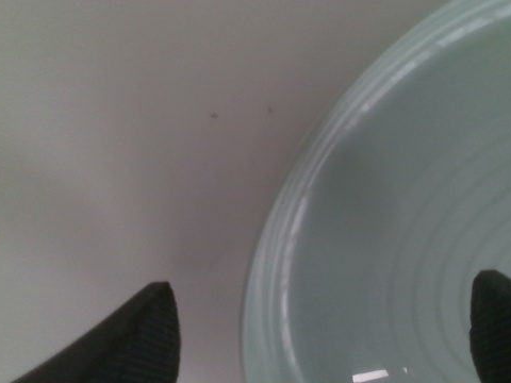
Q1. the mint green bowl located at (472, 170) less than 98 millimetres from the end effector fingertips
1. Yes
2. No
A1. 1

